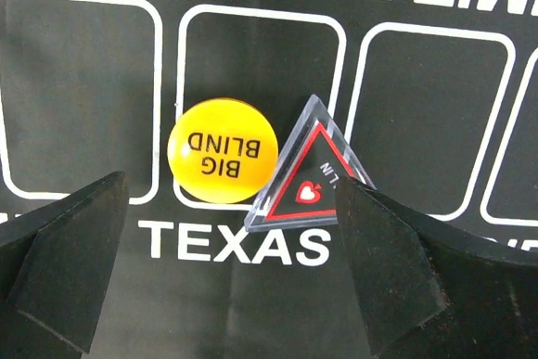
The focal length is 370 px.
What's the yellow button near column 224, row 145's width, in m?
Approximately 0.049 metres.
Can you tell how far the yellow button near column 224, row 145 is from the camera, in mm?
Approximately 163 millimetres.
